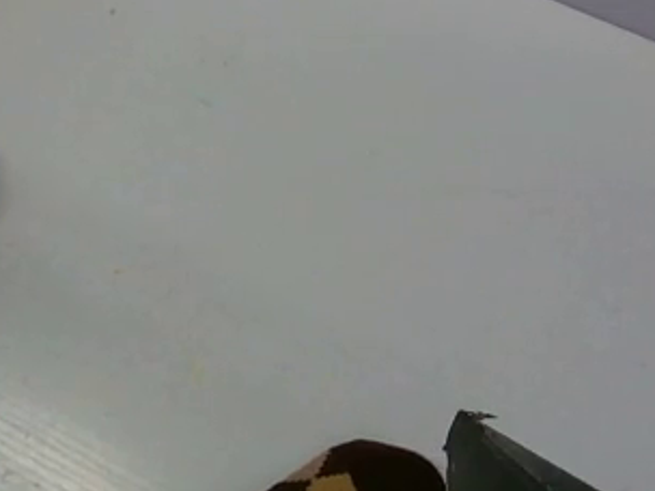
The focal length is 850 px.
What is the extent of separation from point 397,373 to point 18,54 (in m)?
0.296

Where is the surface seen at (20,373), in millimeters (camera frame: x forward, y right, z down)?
(414, -156, 65)

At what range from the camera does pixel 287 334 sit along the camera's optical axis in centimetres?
43.9

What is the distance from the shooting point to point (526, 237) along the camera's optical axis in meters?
0.480

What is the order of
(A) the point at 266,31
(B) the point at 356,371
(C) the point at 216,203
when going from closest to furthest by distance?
1. (B) the point at 356,371
2. (C) the point at 216,203
3. (A) the point at 266,31

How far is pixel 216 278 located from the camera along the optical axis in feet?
1.476

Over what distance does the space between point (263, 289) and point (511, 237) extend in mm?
139

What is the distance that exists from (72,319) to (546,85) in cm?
31.0

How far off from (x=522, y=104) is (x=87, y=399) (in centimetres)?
30.4

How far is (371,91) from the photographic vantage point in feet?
1.701

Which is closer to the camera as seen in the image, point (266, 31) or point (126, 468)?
point (126, 468)

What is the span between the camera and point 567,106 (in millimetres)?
526

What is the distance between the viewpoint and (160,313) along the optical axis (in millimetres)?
438

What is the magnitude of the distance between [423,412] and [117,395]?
0.505 feet

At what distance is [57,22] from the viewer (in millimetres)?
523

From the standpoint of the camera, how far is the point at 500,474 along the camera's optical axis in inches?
4.75

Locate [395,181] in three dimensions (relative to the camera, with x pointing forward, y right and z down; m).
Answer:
(0.490, 0.037, -0.035)

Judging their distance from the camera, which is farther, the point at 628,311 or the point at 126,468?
the point at 628,311

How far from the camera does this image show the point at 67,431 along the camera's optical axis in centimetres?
40.2

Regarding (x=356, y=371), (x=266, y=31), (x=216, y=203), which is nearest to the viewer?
(x=356, y=371)

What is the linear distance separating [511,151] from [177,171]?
191 millimetres

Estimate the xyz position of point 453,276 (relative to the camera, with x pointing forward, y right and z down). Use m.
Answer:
(0.464, 0.066, 0.018)

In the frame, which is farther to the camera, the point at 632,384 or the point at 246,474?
the point at 632,384
